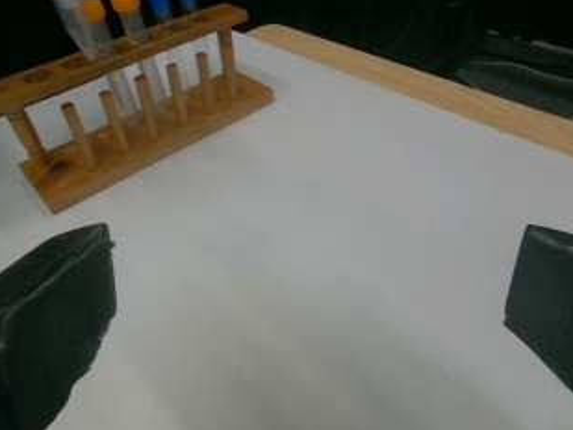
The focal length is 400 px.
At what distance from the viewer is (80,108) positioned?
419mm

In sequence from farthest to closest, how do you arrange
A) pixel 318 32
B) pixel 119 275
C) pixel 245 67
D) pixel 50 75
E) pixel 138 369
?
1. pixel 318 32
2. pixel 245 67
3. pixel 50 75
4. pixel 119 275
5. pixel 138 369

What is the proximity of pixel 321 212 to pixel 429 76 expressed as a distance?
290 millimetres

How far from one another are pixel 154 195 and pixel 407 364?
223 mm

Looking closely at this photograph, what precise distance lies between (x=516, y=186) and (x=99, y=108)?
0.402m

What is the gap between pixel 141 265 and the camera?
27.4cm

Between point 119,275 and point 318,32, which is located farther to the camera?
point 318,32

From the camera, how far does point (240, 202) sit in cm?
31.7

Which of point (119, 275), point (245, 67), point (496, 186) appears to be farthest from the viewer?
point (245, 67)

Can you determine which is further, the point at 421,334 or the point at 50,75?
the point at 50,75

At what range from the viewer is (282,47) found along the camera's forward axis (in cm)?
56.5

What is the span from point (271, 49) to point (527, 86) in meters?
1.521

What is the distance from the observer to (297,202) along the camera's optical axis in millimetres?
317

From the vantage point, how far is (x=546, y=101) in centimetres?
156.7

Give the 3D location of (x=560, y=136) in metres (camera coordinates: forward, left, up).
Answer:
(0.407, -0.269, 0.078)

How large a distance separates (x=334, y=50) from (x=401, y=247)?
0.367m

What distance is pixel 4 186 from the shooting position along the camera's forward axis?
33.4 cm

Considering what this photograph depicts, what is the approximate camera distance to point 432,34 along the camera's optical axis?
4.855 ft

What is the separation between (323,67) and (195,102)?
16.9cm

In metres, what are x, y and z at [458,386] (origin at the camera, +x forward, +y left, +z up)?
(0.217, -0.091, -0.091)

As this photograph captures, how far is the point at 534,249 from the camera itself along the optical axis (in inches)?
3.21

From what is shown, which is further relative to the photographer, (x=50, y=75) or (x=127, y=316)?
(x=50, y=75)

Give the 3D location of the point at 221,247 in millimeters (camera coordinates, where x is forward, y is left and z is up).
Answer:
(285, 46, -23)
